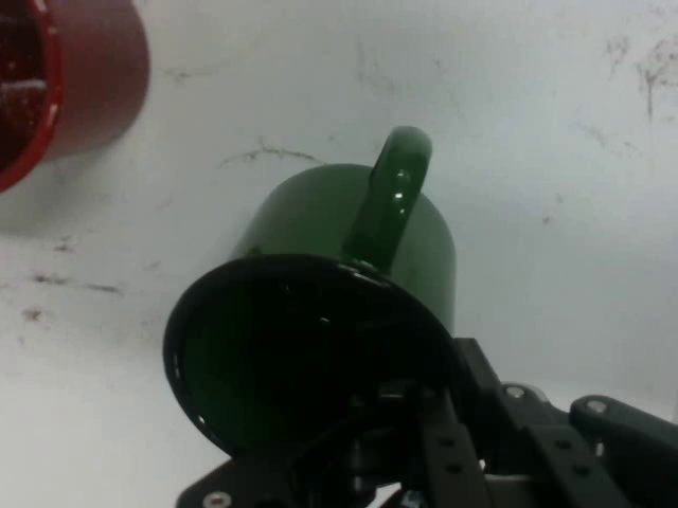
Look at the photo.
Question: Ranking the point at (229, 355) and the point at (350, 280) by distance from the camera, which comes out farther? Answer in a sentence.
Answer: Of the pair the point at (229, 355) and the point at (350, 280), the one farther out is the point at (229, 355).

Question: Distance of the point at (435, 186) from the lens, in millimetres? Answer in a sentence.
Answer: The point at (435, 186) has a depth from the camera of 299mm.

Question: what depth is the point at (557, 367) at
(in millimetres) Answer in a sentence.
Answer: The camera sees the point at (557, 367) at a depth of 320mm.

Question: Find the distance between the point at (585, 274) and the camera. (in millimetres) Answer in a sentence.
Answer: Seen from the camera, the point at (585, 274) lies at a depth of 303mm.

